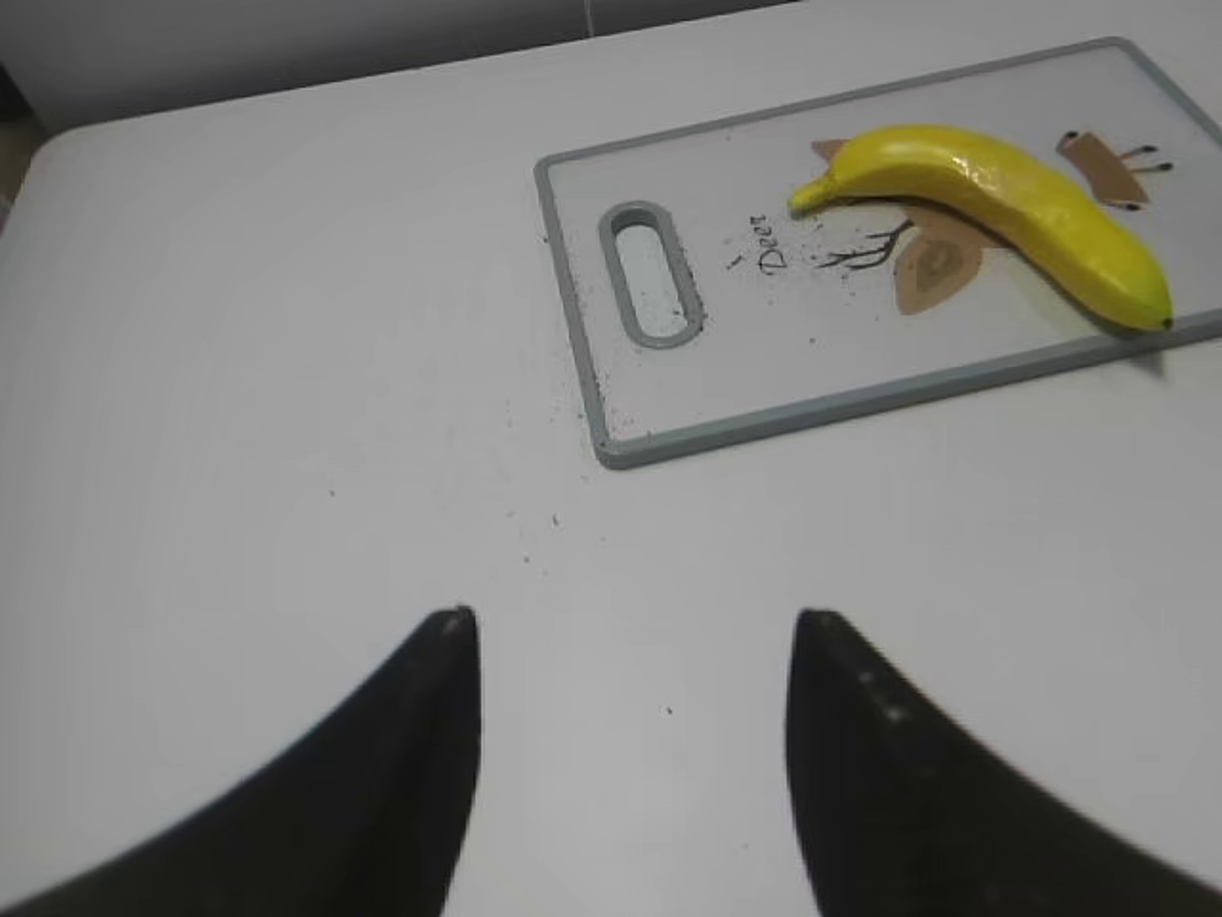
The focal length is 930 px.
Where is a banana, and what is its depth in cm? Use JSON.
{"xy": [951, 167], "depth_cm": 46.3}
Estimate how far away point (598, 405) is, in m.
0.436
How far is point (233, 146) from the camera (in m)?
0.598
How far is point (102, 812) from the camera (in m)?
0.352
